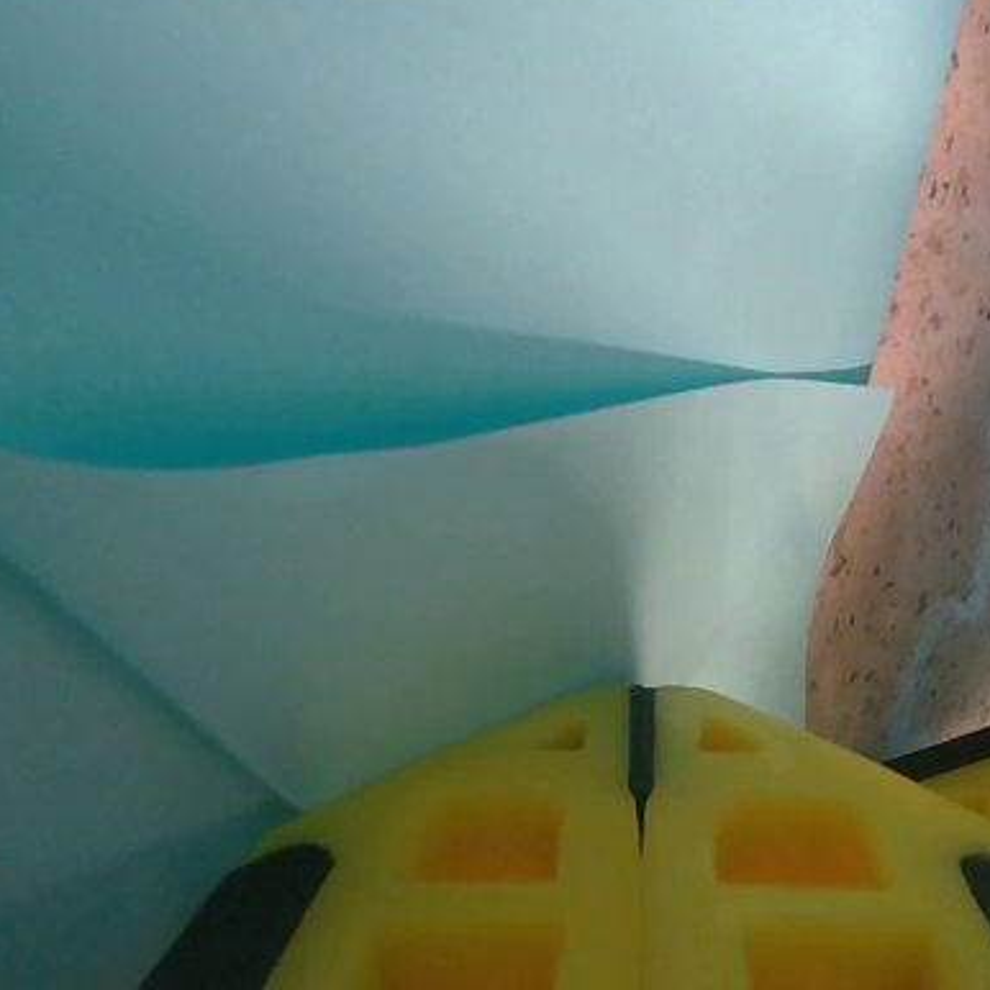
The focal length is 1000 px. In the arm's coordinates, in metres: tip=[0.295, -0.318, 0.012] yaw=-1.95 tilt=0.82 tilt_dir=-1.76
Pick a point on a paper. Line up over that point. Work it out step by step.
Paper: at (342, 611)
Going straight down, the gripper lands at: (623, 726)
Gap right in the picture ≈ -0.027 m
Gap up in the picture ≈ 0.026 m
Picture right, in the arm's axes = (cos(yaw), sin(yaw)) = (cos(-1.95), sin(-1.95)) = (-0.370, -0.929)
Picture up, in the arm's axes = (-sin(yaw), cos(yaw)) = (0.929, -0.370)
Move = gap right × picture right + gap up × picture up = -0.027 × (-0.370, -0.929) + 0.026 × (0.929, -0.370) = (0.034, 0.015) m
Target = tip + move = (0.295, -0.318) + (0.034, 0.015) = (0.329, -0.303) m
Length of the move = √(0.034² + 0.015²) = 0.037 m
Already lined up (within 0.02 m)? 0.037 ≥ 0.02, so no
